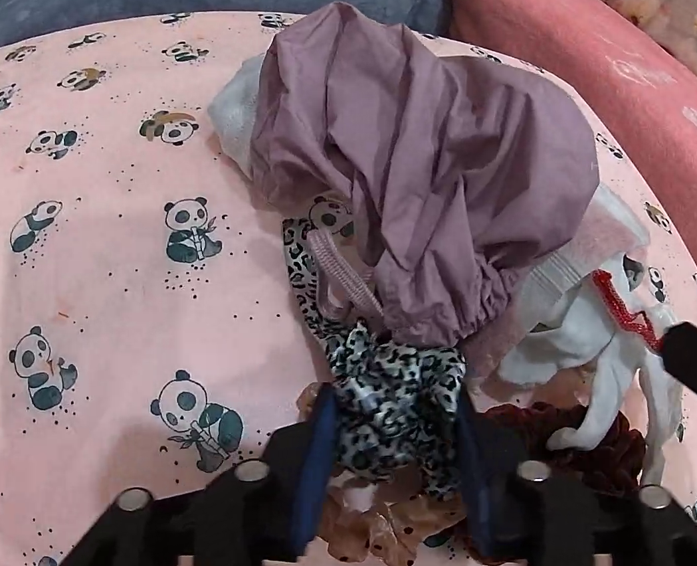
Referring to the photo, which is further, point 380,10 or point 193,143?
point 380,10

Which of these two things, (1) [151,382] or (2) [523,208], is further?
(1) [151,382]

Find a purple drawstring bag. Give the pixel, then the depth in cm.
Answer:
(420,154), 12.6 cm

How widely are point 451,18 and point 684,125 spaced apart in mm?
402

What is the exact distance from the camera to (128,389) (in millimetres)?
132

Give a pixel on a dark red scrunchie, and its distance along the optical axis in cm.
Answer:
(604, 450), 11.9 cm

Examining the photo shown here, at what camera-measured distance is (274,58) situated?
0.15 meters

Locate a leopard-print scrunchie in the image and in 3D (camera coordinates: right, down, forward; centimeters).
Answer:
(394, 413), at (1.2, 3.7, 11.1)

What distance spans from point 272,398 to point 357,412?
0.04 m

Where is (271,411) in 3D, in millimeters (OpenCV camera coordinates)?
(-29, 46, 141)

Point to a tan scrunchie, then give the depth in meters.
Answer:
(381, 526), 0.112 meters

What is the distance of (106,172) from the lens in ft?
0.58

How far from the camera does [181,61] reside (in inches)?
9.24

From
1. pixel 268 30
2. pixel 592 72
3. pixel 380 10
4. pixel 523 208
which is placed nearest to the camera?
pixel 523 208

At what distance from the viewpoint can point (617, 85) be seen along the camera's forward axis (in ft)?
1.22

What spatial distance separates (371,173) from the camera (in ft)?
0.42

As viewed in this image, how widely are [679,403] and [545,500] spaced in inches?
4.61

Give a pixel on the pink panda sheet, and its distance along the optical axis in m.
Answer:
(55,254), 0.150 m

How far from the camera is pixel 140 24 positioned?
25.8 cm

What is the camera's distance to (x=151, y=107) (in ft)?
0.68

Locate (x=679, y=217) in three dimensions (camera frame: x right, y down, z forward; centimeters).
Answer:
(38.9, -8.1, 36.5)

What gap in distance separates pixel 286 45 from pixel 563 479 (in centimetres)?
16.9
